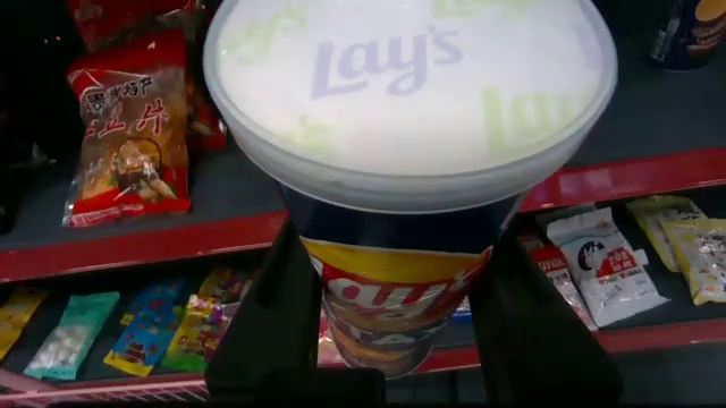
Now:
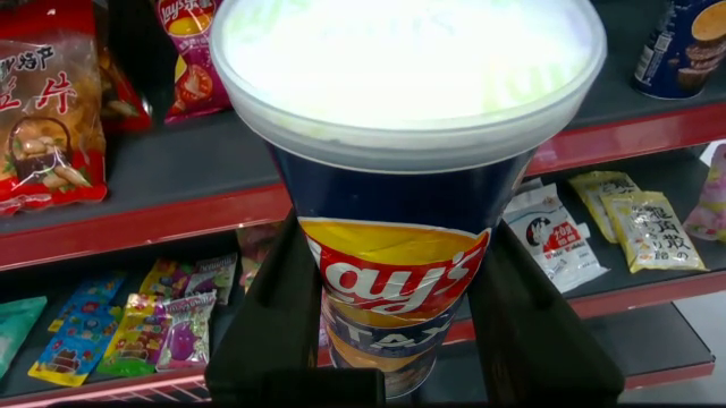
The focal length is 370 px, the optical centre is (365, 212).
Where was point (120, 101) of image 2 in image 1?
[200, 122]
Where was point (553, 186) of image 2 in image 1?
[607, 210]
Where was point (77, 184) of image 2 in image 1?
[166, 196]
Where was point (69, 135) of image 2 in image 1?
[161, 153]
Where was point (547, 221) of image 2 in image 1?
[600, 245]
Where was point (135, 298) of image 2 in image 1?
[195, 299]
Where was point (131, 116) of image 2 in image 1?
[208, 135]
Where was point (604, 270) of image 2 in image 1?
[663, 299]
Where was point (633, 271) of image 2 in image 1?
[697, 303]
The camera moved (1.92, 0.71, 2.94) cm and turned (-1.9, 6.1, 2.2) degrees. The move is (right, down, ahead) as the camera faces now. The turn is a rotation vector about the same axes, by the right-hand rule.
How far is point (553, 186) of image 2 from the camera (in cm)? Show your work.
In image 1: (607, 210)
Lens distortion: small
Without the rotation = (607, 210) rotated by (1.9, -6.1, -2.2) degrees = (554, 190)
Parallax in y = 190 - 186 = 4 px, too small to triangulate
Depth by eye ≈ 80.5 cm
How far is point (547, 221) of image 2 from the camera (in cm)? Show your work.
In image 1: (600, 245)
Lens distortion: small
Without the rotation = (600, 245) rotated by (1.9, -6.1, -2.2) degrees = (548, 223)
Parallax in y = 223 - 221 = 2 px, too small to triangulate
Depth by eye ≈ 76.0 cm
